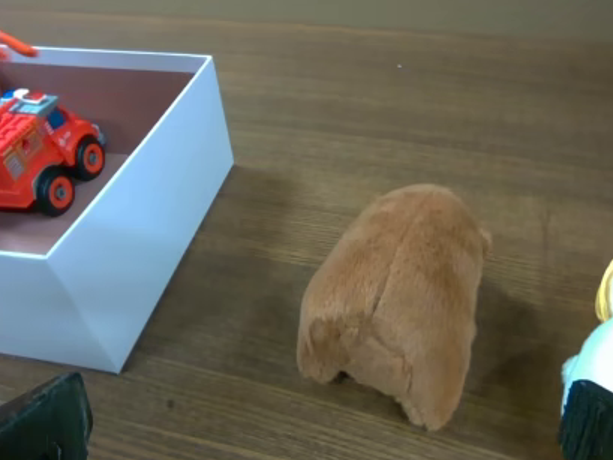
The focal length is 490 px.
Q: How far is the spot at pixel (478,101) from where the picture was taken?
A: I'd estimate 44.5 cm.
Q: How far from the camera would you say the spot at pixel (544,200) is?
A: That's 34.1 cm.
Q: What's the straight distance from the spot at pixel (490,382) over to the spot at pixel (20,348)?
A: Around 24.9 cm.
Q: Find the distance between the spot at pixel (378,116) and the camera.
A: That's 43.6 cm.
